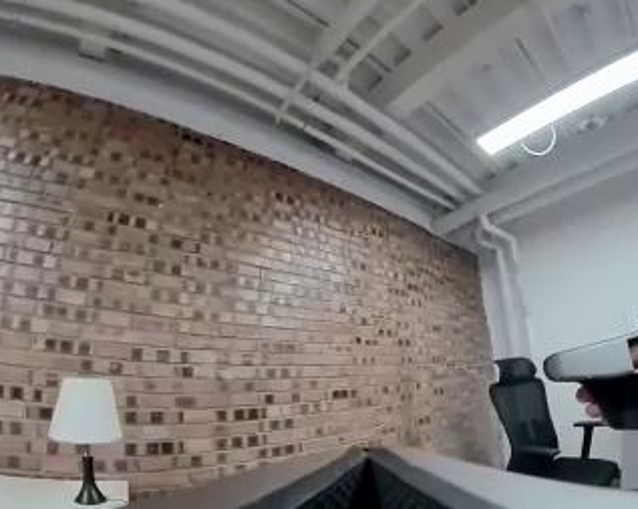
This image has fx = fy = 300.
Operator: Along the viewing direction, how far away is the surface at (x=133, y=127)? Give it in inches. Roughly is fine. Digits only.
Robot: 52
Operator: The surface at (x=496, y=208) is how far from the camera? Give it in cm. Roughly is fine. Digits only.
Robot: 214
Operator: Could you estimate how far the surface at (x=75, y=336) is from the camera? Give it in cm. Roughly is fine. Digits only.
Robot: 92
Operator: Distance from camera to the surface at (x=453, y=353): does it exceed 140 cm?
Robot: Yes.
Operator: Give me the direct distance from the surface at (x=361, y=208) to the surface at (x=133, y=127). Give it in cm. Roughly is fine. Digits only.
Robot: 141
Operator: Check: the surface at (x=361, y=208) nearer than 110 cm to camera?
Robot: No.
